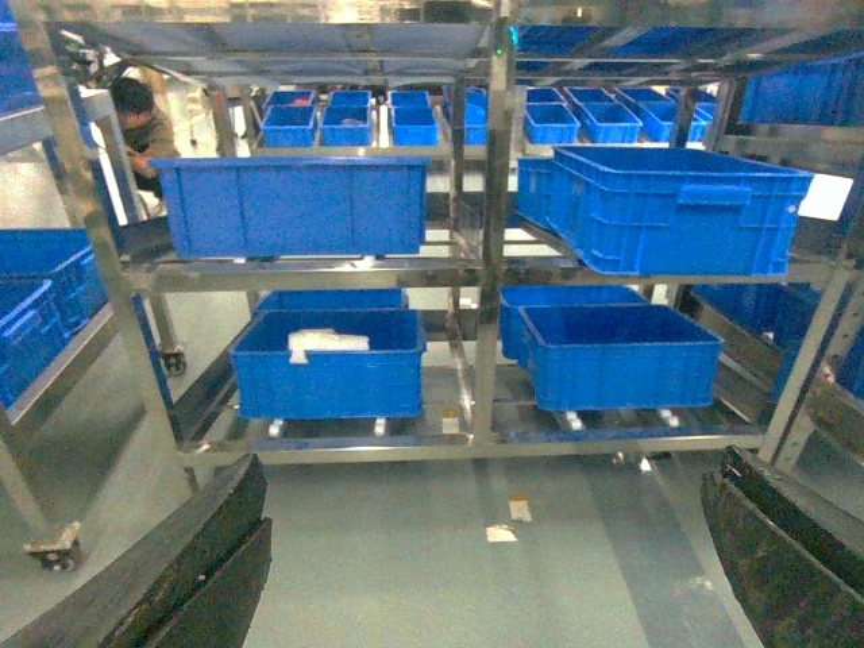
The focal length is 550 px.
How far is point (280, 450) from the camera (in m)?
1.165
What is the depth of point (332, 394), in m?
1.228
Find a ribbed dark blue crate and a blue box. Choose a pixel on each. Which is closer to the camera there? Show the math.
Ribbed dark blue crate: at (343, 384), depth ≈ 121.9 cm
Blue box: at (232, 205), depth ≈ 95.5 cm
Compare the depths: 95.5 < 121.9
Closer: blue box
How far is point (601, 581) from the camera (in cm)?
121.2
